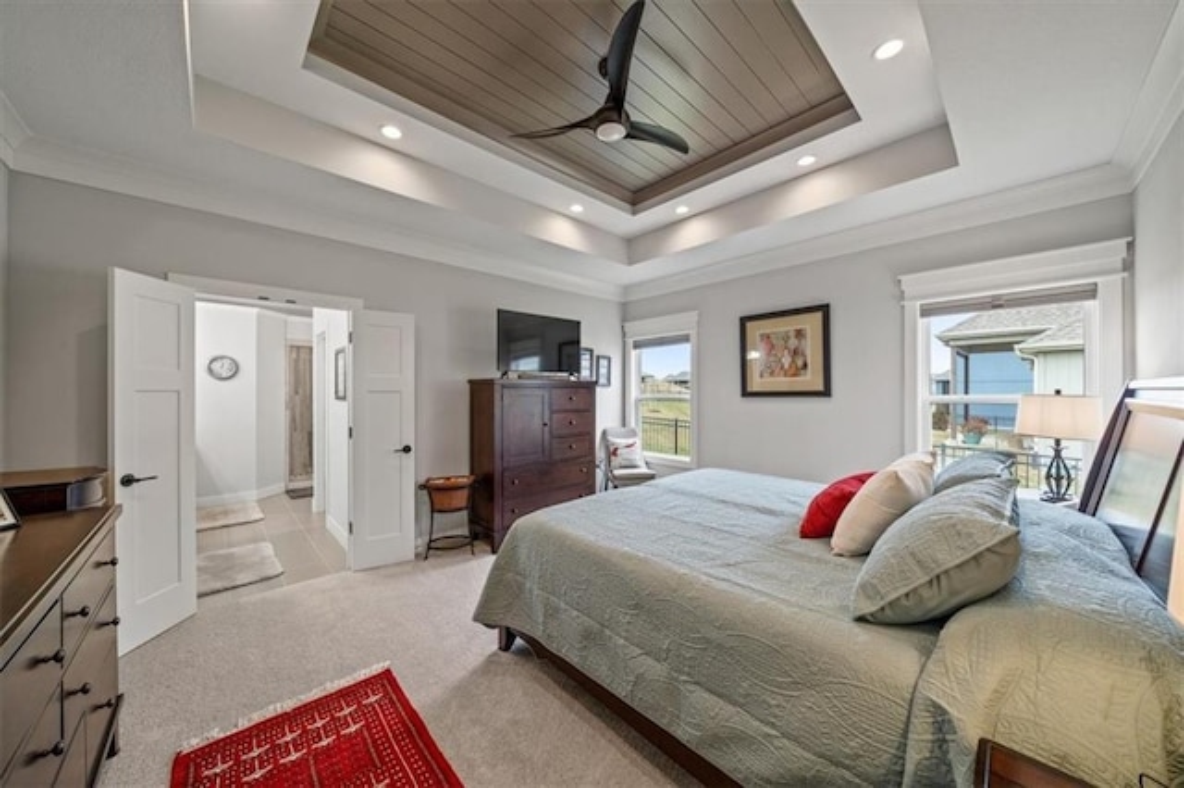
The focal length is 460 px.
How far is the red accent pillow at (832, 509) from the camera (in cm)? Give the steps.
Opposite edges: (799, 536), (875, 472)
Real span ≈ 44.9 cm
Span in the image = √((875 − 799)² + (536 − 472)²) = 99 px
Depth = focal length × real span ÷ span in the image = 460 × 44.9 ÷ 99 = 208.6 cm
